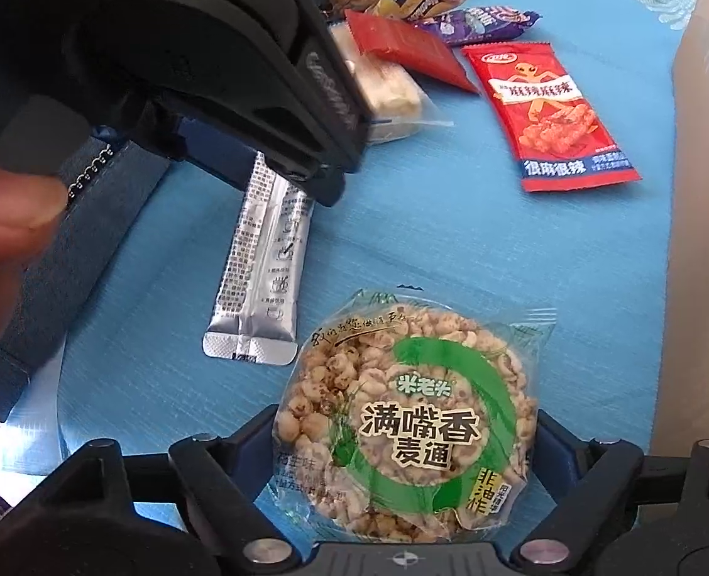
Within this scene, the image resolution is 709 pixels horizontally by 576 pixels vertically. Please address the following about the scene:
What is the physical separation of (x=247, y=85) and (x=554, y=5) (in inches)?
14.36

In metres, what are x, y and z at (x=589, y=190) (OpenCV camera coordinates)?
(0.118, -0.051, 0.215)

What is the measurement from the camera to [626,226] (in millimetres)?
202

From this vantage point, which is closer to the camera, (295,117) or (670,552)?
(670,552)

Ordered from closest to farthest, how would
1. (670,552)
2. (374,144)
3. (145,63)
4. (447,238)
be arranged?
(670,552), (145,63), (447,238), (374,144)

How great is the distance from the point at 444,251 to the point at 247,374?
98 mm

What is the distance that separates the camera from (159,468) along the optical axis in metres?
0.086

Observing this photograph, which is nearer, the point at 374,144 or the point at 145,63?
the point at 145,63

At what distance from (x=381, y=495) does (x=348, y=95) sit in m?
0.093

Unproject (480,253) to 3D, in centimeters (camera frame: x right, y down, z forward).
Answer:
(5.5, -1.5, 20.0)

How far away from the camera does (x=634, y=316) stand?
0.578 ft

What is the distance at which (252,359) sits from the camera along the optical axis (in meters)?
0.182

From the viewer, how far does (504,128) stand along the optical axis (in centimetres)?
23.8

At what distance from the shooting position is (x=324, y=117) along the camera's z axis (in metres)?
0.096

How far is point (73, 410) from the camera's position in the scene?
180 mm

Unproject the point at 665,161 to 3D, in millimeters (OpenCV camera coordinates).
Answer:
(179, -76, 223)

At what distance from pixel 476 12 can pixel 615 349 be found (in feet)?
0.808

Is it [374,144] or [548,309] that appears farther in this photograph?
[374,144]

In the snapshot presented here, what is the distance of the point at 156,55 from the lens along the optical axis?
0.254ft

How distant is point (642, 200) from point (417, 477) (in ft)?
0.636

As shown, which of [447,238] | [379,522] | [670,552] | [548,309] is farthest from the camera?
[447,238]

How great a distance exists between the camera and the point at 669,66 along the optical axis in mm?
273

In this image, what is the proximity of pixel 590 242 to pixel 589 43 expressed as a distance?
0.202m
